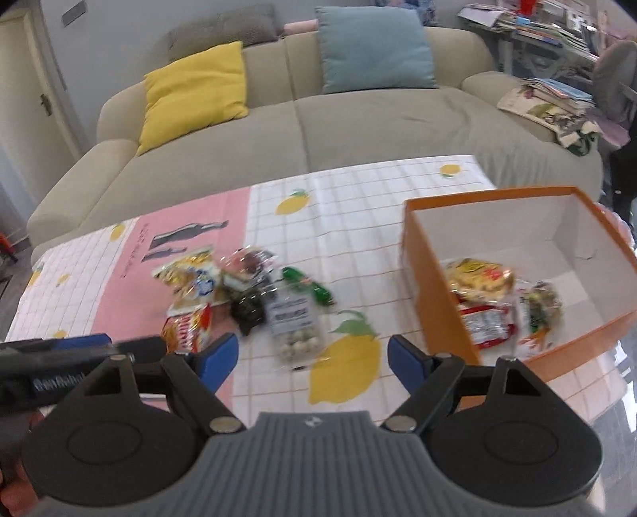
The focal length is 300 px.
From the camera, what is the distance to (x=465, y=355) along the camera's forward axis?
0.206m

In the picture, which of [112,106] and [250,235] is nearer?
[250,235]

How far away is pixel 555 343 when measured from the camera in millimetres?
273

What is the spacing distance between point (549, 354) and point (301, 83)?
1226 millimetres

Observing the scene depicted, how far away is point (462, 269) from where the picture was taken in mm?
319

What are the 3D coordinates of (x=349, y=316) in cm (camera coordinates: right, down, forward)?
(4.2, 5.9, 36.4)

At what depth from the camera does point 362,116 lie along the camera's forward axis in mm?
777

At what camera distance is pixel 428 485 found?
3.7cm

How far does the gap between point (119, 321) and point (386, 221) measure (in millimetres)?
472

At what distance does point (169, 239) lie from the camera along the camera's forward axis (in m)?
0.535

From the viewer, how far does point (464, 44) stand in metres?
0.943

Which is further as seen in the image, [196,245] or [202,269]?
[196,245]

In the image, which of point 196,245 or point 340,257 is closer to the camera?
point 340,257

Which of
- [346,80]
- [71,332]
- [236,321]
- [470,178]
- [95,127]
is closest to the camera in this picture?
[236,321]

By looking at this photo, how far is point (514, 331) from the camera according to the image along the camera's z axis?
0.294 m

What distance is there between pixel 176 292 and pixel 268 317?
14.0 cm

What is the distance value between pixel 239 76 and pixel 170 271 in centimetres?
91.1

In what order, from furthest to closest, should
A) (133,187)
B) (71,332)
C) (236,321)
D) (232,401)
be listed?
(133,187), (71,332), (236,321), (232,401)

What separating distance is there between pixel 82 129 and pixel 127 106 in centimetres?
50.8

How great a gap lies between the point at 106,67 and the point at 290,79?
3.356ft

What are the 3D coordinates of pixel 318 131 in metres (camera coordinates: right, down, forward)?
(0.009, -0.375, 0.762)

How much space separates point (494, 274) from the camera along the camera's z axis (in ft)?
0.946

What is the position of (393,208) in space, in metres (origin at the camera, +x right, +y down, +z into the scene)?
(0.133, -0.101, 0.492)
